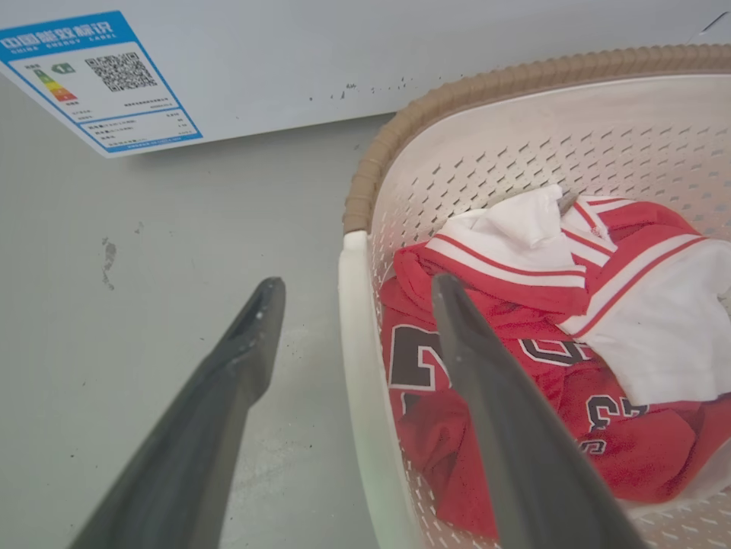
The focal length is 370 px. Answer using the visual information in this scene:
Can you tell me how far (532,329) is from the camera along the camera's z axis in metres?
0.27

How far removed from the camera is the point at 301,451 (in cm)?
21.2

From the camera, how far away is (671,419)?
0.757ft

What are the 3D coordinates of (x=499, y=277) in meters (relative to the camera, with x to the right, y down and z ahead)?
(0.095, 0.002, 0.265)

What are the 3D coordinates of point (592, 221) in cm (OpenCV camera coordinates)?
(15.3, -3.6, 25.0)

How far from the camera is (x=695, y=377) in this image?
24.0cm

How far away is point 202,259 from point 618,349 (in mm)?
290

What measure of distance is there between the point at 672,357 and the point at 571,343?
61 mm

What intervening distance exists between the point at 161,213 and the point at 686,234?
35.9 cm

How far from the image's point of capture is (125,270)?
10.26 inches

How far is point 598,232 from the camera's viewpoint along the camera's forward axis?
9.83 inches

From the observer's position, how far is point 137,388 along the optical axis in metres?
0.25

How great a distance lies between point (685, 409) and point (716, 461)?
0.133 feet

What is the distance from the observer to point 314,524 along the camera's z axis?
0.21 m

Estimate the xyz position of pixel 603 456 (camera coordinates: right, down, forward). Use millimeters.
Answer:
(147, 112, 229)

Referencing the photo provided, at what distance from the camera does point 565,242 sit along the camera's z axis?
0.820ft

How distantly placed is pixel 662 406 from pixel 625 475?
50 millimetres
